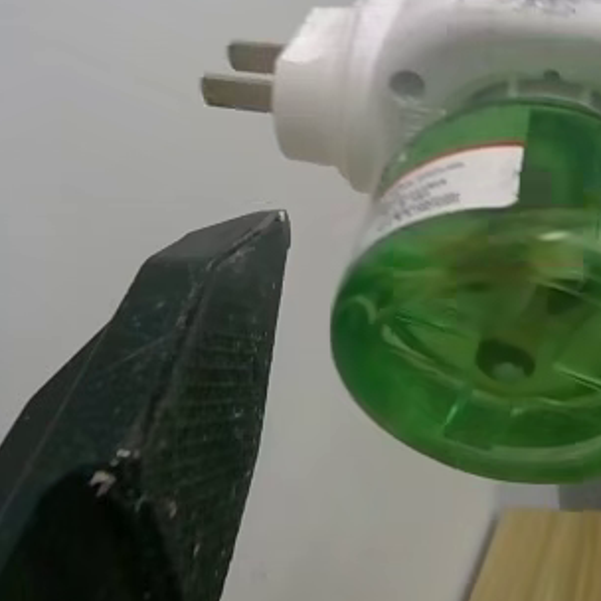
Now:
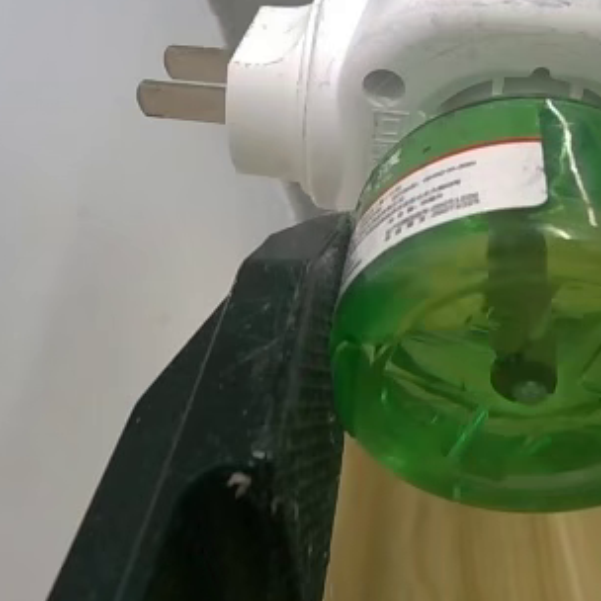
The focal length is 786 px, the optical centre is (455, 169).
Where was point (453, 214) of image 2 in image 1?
moved
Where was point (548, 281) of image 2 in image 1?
moved
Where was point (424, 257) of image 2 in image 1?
moved
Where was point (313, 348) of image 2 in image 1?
on the gripper
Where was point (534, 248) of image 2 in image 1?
moved
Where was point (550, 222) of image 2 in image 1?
moved
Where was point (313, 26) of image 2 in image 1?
moved
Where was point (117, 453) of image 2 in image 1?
on the gripper
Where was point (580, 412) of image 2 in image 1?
on the gripper
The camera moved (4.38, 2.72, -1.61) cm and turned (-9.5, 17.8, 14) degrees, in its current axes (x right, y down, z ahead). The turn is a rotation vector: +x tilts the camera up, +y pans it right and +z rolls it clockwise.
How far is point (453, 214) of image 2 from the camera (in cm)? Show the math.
Same point in image 1: it moved, so can't triangulate
Estimated depth ≈ 7.4 cm
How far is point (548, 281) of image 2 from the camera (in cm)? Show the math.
Same point in image 1: it moved, so can't triangulate
Estimated depth ≈ 7.2 cm
